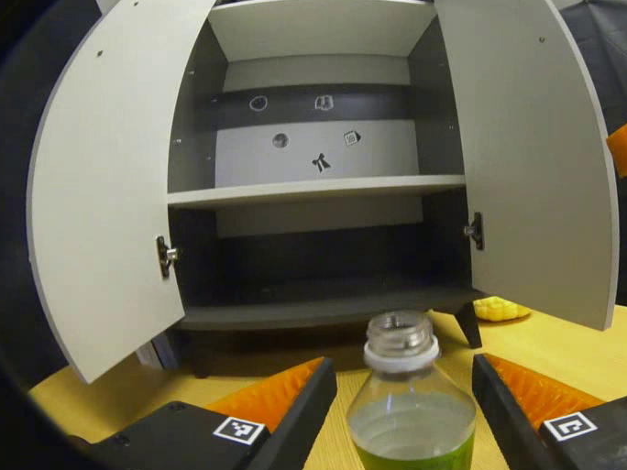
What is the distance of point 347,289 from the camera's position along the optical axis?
560 millimetres

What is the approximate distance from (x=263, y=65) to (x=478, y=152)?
0.632 metres

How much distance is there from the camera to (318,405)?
4.75 inches

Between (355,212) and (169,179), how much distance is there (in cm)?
40.7

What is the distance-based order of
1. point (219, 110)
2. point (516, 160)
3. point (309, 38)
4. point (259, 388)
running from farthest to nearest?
point (219, 110) → point (309, 38) → point (516, 160) → point (259, 388)

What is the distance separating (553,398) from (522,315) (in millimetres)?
562

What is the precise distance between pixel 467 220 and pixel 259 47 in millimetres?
694

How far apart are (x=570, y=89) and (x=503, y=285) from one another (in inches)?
11.69

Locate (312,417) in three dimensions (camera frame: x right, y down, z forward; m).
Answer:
(-0.008, 0.093, 0.110)

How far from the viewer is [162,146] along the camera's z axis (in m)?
0.387

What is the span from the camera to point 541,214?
24.8cm

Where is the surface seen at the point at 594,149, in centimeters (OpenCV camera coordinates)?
(24.1, -8.8, 15.9)

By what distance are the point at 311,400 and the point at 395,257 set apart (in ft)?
1.926

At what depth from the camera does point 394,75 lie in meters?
0.655

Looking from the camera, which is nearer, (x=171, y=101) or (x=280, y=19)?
(x=171, y=101)

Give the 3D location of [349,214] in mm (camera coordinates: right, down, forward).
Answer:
(82, -52, 660)

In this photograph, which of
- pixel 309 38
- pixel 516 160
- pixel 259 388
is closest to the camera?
pixel 259 388

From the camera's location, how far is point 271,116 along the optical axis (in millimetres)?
677

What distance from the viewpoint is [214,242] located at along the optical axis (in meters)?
0.641

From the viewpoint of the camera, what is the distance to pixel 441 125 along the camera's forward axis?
496 mm

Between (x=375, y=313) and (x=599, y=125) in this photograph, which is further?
(x=375, y=313)

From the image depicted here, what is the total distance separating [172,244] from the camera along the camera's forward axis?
1.429ft

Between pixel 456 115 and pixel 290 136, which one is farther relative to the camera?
pixel 290 136
